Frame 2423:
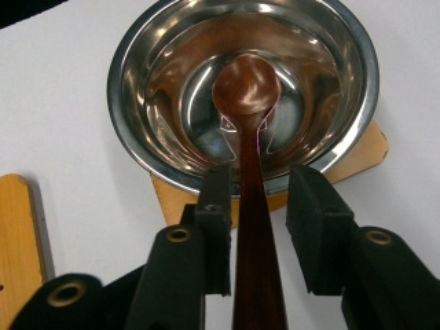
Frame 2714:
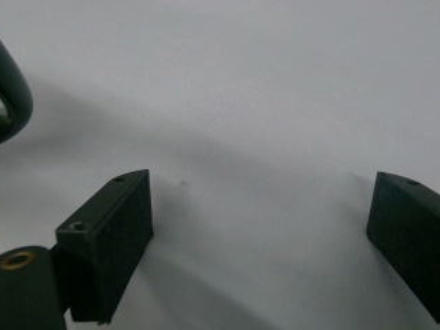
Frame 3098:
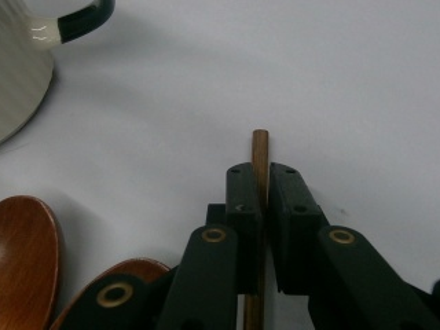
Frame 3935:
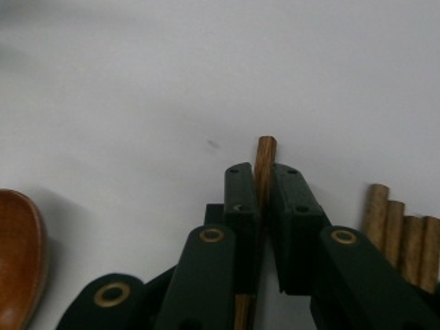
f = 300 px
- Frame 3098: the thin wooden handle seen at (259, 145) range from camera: 0.124 m
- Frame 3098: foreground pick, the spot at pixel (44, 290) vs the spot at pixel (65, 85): the spot at pixel (44, 290)
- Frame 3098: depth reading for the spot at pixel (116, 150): 0.125 m
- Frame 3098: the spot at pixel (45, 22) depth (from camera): 0.117 m
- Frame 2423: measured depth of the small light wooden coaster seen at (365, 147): 0.177 m
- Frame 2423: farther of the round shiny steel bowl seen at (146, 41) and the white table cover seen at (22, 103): the white table cover
